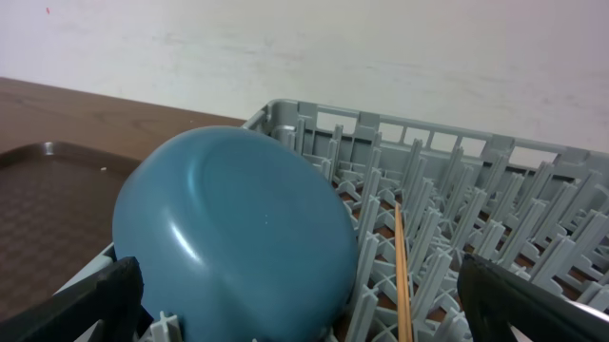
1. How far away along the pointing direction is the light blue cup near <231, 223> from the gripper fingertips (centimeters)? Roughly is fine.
Still 9 cm.
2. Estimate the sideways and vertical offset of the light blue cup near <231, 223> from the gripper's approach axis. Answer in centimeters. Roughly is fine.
The gripper should go 4 cm to the left and 4 cm down.
